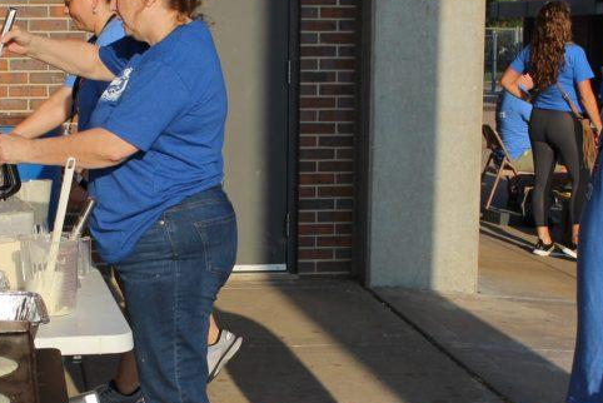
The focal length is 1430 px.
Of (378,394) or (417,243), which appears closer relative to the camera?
(378,394)

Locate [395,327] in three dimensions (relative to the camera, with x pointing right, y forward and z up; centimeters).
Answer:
(52, 802, -70)

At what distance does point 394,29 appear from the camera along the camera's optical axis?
346 inches

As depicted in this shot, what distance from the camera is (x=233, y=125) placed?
8.96 m

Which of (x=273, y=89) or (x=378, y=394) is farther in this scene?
(x=273, y=89)

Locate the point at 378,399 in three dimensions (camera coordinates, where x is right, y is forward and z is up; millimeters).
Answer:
(351, 6549, -905)

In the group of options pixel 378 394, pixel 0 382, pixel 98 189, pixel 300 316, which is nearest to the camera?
pixel 0 382

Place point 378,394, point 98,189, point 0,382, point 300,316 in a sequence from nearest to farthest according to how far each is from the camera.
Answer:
point 0,382 → point 98,189 → point 378,394 → point 300,316

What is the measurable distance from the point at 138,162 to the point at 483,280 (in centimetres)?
589

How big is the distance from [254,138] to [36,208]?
4072 mm

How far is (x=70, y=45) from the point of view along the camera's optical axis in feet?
17.2

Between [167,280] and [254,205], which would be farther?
[254,205]

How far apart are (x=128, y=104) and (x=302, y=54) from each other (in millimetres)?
5145

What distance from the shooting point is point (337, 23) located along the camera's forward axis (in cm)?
907

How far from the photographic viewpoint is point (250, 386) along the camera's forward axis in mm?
6721

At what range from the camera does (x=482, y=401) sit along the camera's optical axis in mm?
6577

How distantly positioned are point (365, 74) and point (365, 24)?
30cm

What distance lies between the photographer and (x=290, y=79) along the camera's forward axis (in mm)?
9070

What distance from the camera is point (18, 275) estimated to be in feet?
13.3

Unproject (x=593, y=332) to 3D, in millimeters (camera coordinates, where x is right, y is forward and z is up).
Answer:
(588, 2940, -265)

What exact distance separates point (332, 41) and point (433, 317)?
1.93m

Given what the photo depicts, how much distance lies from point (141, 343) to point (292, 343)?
340 cm

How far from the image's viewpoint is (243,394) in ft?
21.5
